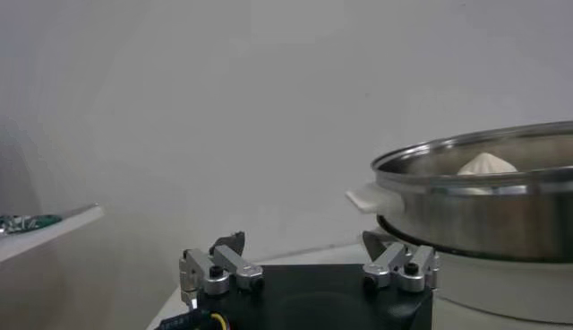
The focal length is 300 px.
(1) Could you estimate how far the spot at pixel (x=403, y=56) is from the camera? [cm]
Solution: 62.2 cm
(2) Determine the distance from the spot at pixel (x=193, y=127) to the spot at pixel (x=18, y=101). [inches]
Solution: 16.1 in
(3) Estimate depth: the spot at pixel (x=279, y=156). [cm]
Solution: 66.2 cm
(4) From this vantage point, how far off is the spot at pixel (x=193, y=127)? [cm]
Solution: 65.9 cm
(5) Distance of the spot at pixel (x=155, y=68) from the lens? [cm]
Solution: 64.3 cm
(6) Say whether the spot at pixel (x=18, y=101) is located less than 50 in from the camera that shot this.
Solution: yes
